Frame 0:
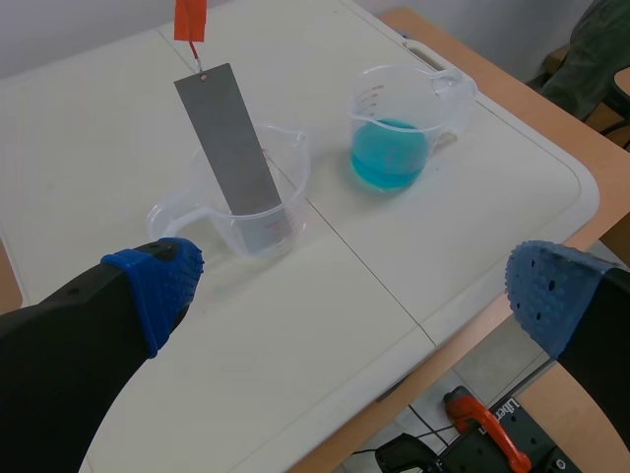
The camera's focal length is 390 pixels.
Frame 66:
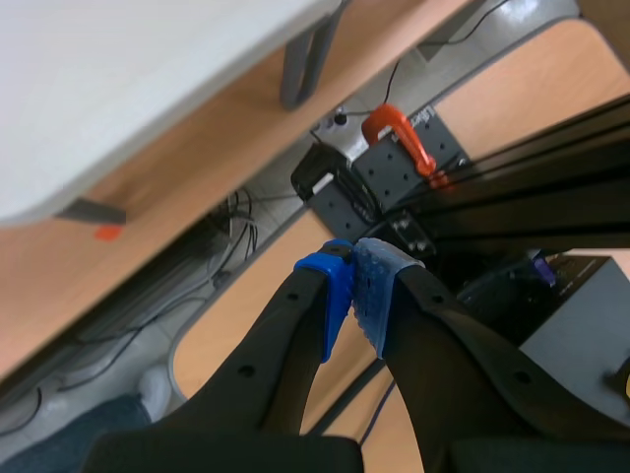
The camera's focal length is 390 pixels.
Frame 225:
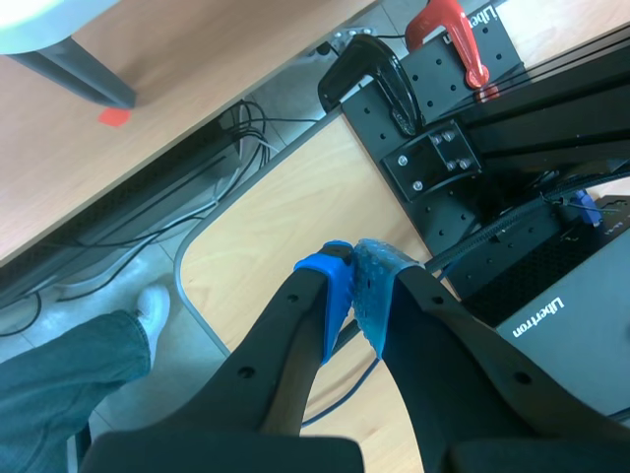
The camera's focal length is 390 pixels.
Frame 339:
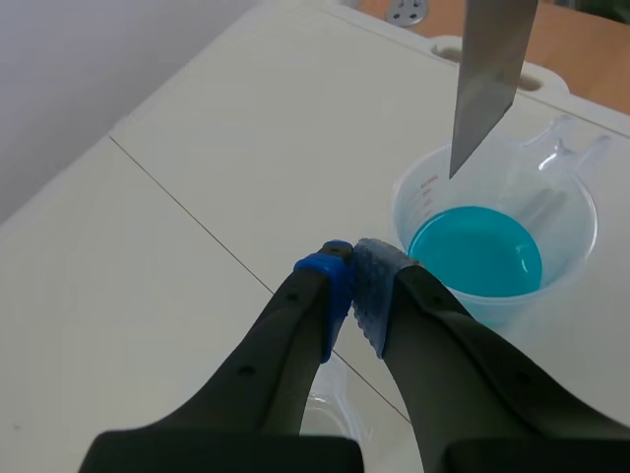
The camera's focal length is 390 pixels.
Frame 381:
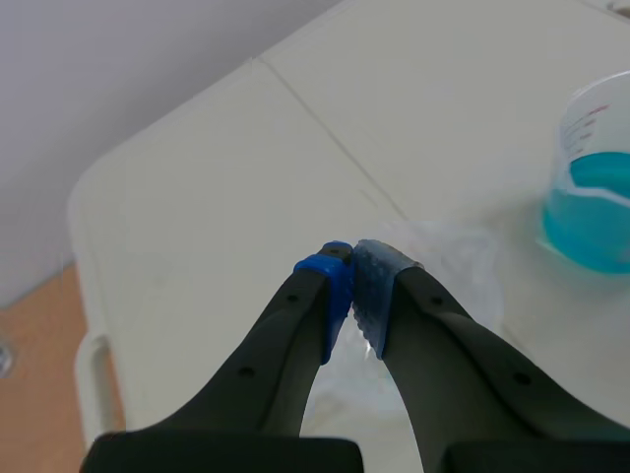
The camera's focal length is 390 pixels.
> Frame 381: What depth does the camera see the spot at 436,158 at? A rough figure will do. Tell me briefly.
Roughly 12 in.
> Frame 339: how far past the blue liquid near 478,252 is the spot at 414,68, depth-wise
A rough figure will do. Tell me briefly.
Roughly 4 in farther from the camera.
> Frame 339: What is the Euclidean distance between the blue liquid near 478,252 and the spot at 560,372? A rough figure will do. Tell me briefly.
The distance is about 3 in.
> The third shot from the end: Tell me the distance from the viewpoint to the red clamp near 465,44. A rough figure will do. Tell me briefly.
It's 15 in away.
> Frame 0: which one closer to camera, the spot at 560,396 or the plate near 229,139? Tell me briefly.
The plate near 229,139.
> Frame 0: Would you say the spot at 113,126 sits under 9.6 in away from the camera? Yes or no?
no
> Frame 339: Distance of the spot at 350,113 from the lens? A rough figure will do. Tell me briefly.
Approximately 14 in.
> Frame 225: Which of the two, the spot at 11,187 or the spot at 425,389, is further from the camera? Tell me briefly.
The spot at 11,187 sits farther back.
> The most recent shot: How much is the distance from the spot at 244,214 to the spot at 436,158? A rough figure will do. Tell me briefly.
I'd say 7 in.
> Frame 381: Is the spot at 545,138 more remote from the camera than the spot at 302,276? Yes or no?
yes
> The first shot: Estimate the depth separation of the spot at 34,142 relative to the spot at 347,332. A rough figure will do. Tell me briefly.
Just about 4 in.
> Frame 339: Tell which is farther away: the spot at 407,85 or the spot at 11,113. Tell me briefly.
the spot at 11,113
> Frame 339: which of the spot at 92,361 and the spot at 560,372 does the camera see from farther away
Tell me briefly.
The spot at 92,361 lies farther out.
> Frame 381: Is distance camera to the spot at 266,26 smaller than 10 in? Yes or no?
no
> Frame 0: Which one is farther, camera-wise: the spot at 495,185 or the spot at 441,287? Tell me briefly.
My answer is the spot at 495,185.
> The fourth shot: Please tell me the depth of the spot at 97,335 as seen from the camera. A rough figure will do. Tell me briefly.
I'd estimate 12 in.
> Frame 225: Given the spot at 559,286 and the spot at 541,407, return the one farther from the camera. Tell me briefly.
It's the spot at 559,286.
